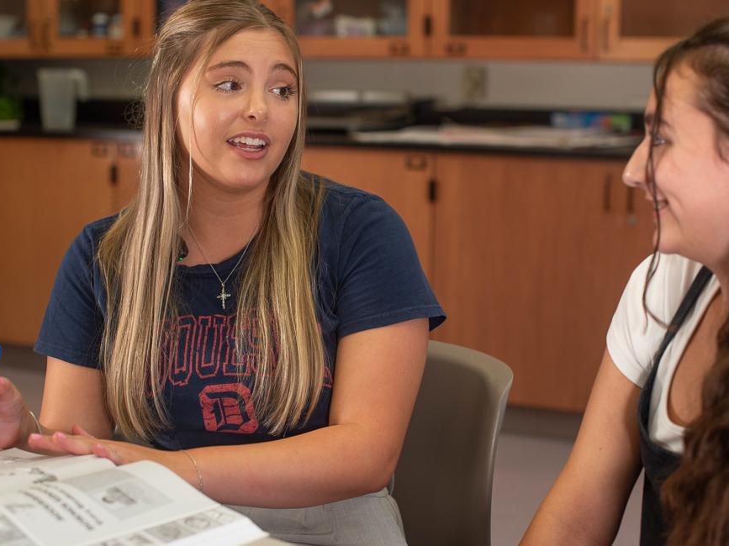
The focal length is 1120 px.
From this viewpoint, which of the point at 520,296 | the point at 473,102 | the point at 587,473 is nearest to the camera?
the point at 587,473

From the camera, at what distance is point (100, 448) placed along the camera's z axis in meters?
1.16

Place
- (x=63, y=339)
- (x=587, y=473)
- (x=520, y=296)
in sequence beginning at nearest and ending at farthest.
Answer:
1. (x=587, y=473)
2. (x=63, y=339)
3. (x=520, y=296)

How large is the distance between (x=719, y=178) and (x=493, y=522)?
5.76 ft

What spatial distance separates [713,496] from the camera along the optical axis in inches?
41.0

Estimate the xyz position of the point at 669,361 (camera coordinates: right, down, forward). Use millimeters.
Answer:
(323, 94, 1204)

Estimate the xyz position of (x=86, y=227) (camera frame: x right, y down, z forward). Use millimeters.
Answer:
(-405, -67, 1621)

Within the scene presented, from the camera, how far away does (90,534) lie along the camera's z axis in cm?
95

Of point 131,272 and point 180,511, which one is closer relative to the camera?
point 180,511

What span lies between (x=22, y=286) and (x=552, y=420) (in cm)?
196

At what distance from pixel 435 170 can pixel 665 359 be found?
7.61 feet

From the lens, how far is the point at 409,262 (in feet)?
5.03

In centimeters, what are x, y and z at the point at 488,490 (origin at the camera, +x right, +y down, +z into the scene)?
(16, 28, 147)

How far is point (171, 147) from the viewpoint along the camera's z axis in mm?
1584

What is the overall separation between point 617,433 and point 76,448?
599 millimetres

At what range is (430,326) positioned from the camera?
1.53 m

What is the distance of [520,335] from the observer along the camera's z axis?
345 centimetres

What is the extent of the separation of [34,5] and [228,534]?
371cm

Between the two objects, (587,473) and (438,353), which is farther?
(438,353)

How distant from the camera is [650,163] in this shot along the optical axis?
1090 mm

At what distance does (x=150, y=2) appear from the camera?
407 cm

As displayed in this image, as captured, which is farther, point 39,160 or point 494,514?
point 39,160

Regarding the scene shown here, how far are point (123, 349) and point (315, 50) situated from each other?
2570 millimetres
